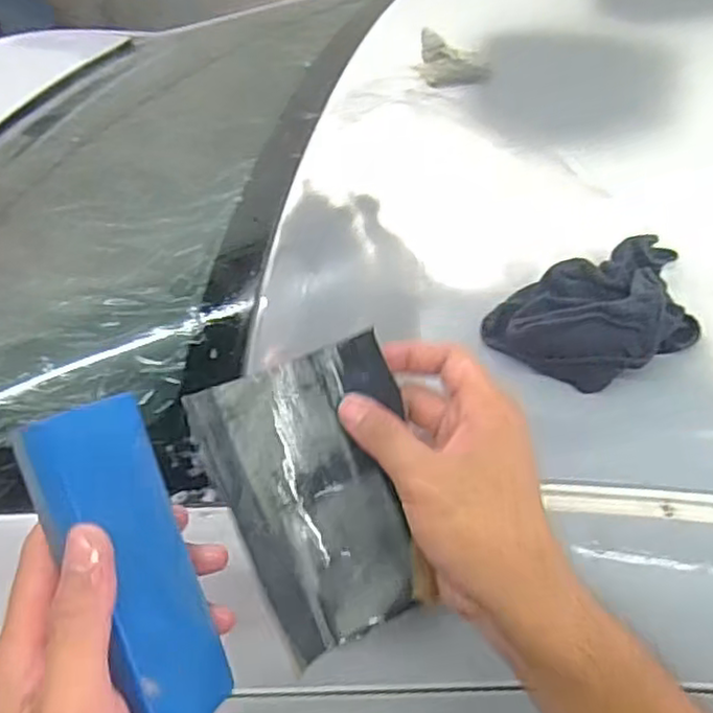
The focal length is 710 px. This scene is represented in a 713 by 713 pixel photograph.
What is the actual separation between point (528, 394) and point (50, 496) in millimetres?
318

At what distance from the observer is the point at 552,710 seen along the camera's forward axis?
1.015 ft

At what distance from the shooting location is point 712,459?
1.461 feet

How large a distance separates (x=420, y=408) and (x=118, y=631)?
17.4 centimetres

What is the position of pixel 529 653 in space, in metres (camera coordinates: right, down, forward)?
(0.072, 0.123, 0.299)

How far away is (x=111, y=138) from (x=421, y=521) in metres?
0.73

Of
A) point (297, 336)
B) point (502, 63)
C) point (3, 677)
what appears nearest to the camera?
point (3, 677)

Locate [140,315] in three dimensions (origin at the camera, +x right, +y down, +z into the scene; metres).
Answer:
(-0.184, -0.035, 0.603)

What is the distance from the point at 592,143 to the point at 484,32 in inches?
9.81

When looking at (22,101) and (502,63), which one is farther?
(22,101)

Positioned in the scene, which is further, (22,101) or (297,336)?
(22,101)

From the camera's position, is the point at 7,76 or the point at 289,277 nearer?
the point at 289,277

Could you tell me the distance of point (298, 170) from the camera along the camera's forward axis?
0.68m

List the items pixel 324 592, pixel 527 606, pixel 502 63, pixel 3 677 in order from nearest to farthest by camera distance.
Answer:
pixel 3 677, pixel 527 606, pixel 324 592, pixel 502 63

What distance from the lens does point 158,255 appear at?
2.136 ft

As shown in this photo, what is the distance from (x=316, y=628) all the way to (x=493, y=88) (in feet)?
1.85

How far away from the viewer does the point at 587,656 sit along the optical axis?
0.29 m

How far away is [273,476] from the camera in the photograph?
1.167ft

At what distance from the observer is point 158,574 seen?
0.30 m

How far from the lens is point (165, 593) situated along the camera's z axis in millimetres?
301

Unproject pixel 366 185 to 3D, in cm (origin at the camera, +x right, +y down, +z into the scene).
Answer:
(0.9, -15.3, 63.3)

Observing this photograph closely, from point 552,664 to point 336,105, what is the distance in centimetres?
61.0

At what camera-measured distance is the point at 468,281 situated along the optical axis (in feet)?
1.77
